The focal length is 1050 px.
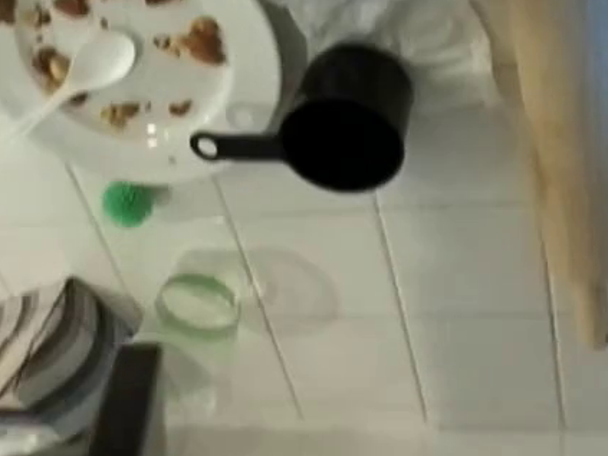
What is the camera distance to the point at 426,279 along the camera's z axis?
826 millimetres

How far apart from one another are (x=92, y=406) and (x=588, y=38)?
504 mm

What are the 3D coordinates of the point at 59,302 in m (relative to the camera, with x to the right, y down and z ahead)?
(-0.210, 0.064, 0.891)

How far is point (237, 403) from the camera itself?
3.211ft

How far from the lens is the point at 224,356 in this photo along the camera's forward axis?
92.6 centimetres

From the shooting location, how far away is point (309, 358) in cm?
91.5

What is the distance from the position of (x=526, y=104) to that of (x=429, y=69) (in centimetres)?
6.4

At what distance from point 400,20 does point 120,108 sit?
21.3cm

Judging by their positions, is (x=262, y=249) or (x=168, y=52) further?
(x=262, y=249)

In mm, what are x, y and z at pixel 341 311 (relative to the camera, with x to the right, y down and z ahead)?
(30, 69, 869)

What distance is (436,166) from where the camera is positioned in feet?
2.462

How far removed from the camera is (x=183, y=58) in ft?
2.303

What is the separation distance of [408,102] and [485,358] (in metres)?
0.288

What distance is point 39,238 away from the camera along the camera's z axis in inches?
34.38

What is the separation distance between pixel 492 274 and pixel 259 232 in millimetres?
181

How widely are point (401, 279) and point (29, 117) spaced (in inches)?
12.17

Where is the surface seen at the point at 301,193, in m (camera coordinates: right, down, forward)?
(-0.003, -0.025, 0.790)

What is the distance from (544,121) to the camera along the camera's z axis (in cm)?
66.1

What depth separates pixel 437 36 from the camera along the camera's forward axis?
25.77 inches
